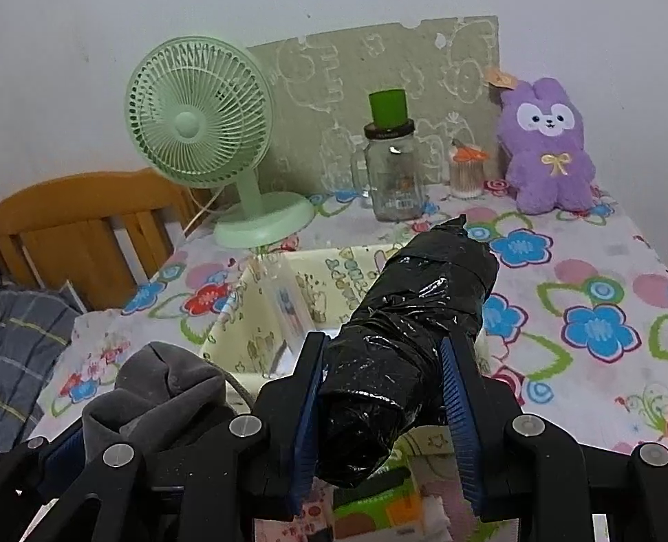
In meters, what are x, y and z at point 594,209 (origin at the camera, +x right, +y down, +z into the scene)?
(0.375, -0.086, 0.527)

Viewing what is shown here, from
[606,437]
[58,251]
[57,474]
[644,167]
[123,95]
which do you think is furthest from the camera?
[58,251]

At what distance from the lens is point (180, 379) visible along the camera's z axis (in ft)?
0.39

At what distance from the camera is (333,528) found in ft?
0.80

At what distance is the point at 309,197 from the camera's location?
75.5 cm

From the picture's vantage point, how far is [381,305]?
0.13 m

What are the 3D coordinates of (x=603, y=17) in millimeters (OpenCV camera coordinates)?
(425, -407, 488)

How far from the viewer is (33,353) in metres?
0.78

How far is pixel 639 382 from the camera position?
0.28 metres

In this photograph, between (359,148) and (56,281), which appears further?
(56,281)

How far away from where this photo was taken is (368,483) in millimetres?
248

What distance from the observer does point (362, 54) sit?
61.6 centimetres

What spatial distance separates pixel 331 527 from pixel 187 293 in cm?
38.9

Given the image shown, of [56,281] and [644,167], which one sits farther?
[56,281]

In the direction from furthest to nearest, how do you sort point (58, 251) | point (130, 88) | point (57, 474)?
point (58, 251)
point (130, 88)
point (57, 474)

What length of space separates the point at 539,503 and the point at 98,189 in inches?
37.86

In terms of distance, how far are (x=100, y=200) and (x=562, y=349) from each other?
90.4cm

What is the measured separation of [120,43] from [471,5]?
2.119 feet

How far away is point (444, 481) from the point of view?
10.50 inches

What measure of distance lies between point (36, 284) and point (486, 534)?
1323 mm

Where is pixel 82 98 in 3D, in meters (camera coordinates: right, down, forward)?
(-0.551, -0.349, 0.736)

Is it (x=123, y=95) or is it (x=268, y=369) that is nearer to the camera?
(x=268, y=369)

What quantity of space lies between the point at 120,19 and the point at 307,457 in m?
0.86
